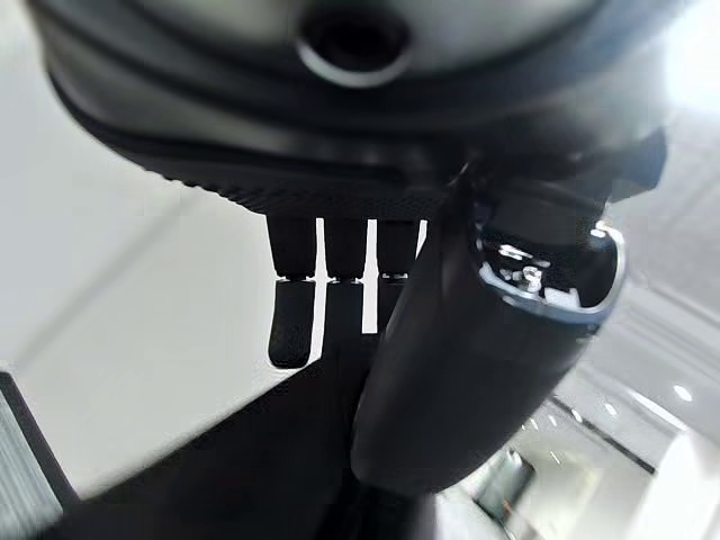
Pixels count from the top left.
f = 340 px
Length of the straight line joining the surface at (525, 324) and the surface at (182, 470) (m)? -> 0.067 meters
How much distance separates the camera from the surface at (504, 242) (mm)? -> 57 millimeters
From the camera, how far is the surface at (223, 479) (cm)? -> 6.5 centimeters
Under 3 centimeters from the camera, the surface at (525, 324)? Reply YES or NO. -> NO
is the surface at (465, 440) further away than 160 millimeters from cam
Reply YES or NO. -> NO
